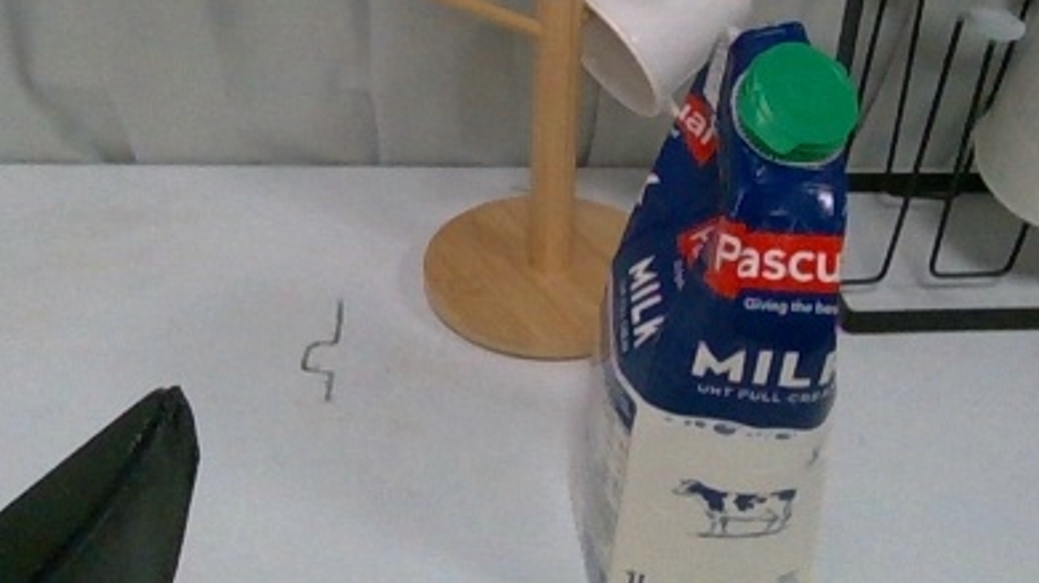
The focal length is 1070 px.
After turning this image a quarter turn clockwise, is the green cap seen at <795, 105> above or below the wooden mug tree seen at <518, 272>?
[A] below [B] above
A

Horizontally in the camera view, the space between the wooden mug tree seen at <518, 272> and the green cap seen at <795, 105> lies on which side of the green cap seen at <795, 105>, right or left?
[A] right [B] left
B

